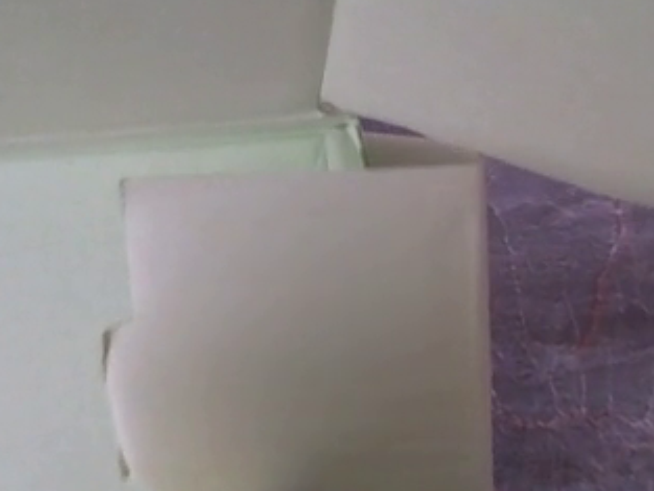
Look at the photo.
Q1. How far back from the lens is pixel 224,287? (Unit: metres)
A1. Pixel 224,287 sits about 0.099 metres away.

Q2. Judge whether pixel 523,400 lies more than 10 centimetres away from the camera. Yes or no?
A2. yes

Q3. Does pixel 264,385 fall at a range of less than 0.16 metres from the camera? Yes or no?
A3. yes

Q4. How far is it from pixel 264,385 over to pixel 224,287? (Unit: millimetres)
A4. Roughly 13 millimetres.

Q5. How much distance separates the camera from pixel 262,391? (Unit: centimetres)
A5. Depth: 10.0 centimetres.

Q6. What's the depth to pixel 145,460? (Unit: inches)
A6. It's 4.1 inches away.

